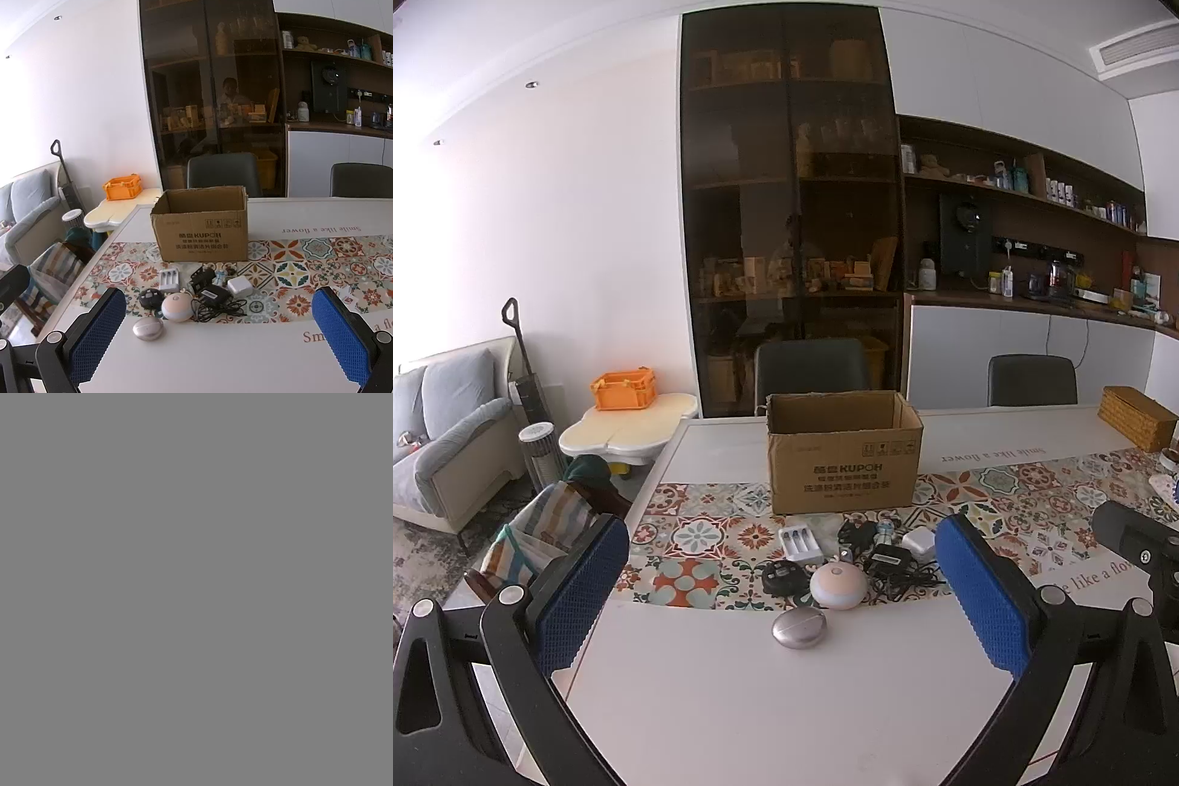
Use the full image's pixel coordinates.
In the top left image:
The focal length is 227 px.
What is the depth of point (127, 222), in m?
0.836
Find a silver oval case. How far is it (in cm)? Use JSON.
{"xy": [148, 329], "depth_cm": 38.5}
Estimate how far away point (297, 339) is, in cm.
36.3
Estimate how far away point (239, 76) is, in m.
1.196
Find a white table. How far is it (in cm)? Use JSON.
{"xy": [234, 376], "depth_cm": 31.7}
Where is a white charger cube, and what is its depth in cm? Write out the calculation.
Position in the image: (239, 287)
Edge pixels: (232, 278), (247, 296)
Apparent span = sqrt((247 - 232)^2 + (296 - 278)^2) = 23 px
Real span: about 4.9 cm
Distance from the camera = focal length * real span / apparent span = 227 * 4.9 / 23 = 48.4 cm
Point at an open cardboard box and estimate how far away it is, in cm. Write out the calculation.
Position in the image: (203, 229)
Edge pixels: (152, 225), (247, 223)
Apparent span = sqrt((247 - 152)^2 + (225 - 223)^2) = 95 px
Real span: about 22.8 cm
Distance from the camera = focal length * real span / apparent span = 227 * 22.8 / 95 = 54.5 cm
